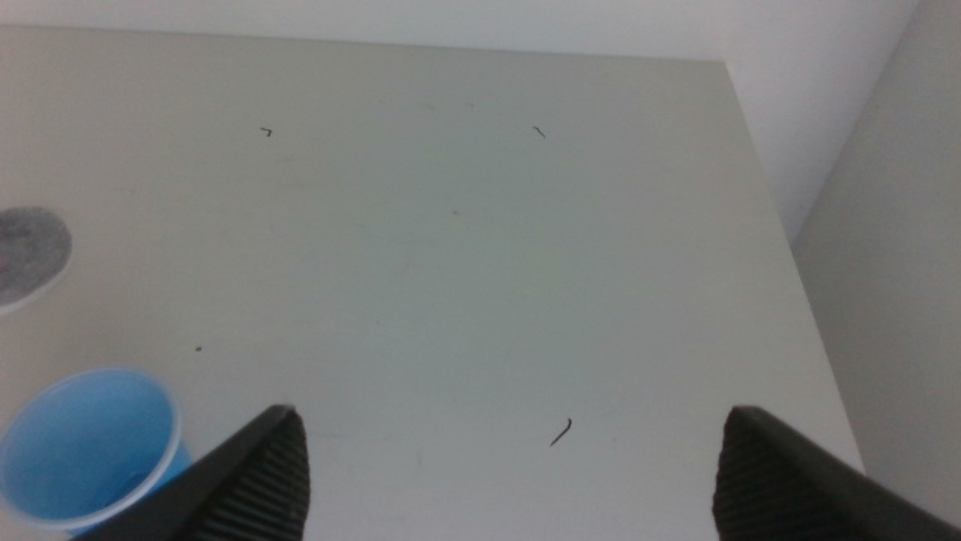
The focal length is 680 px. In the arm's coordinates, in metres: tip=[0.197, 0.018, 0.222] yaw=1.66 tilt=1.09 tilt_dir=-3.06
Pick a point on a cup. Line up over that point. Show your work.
Cup: pixel (90, 448)
Where the gripper would land: below the picture
Error right in the picture ≈ -0.184 m
Error up in the picture ≈ 0.092 m
Picture right, in the arm's axes = (cos(yaw), sin(yaw)) = (cos(1.66), sin(1.66)) = (-0.089, 0.996)
Picture up, in the arm's axes = (-sin(yaw), cos(yaw)) = (-0.996, -0.089)
Move = error right × picture right + error up × picture up = -0.184 × (-0.089, 0.996) + 0.092 × (-0.996, -0.089) = (-0.075, -0.191) m
New position = tip + move = (0.197, 0.018) + (-0.075, -0.191) = (0.122, -0.173) m
Length of the move = √((-0.075)² + (-0.191)²) = 0.205 m
Already lined up (within 0.02 m)? 0.205 ≥ 0.02, so no
